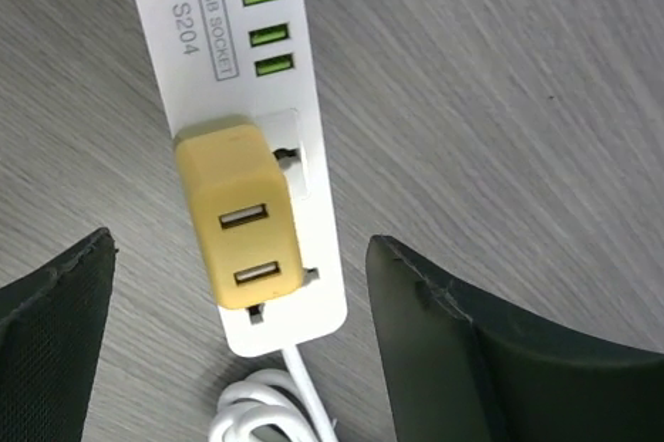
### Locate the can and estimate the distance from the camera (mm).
No can in view, so I can't say.

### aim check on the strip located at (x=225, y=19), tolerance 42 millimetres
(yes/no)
Yes.

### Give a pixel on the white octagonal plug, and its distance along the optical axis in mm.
There isn't a white octagonal plug in this view.

